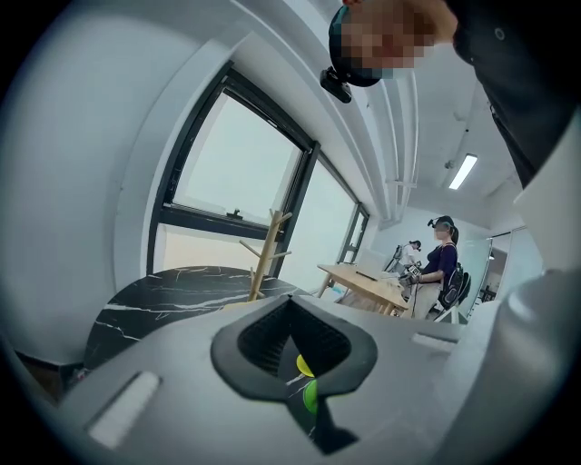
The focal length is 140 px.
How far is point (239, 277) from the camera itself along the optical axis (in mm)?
605

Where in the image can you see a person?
(442, 264)

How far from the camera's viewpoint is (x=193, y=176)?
0.648 metres

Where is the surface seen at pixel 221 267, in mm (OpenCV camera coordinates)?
(-350, 199, 630)

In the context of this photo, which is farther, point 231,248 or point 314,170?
point 314,170

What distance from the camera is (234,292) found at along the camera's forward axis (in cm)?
47.7

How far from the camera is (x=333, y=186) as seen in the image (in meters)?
1.690

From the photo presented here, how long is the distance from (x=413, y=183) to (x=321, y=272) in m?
1.873

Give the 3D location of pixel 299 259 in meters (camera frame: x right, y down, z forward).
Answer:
(0.096, 0.355, 1.524)

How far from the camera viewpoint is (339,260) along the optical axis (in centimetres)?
255.3

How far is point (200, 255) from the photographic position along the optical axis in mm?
763

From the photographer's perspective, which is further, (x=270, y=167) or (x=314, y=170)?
(x=314, y=170)

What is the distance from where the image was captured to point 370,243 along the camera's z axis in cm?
318.4

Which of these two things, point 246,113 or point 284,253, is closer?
point 284,253

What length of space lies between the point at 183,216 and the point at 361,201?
2660 millimetres

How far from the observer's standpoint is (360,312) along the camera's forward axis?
71 millimetres

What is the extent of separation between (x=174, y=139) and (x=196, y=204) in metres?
0.377

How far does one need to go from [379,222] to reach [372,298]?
293.3 cm
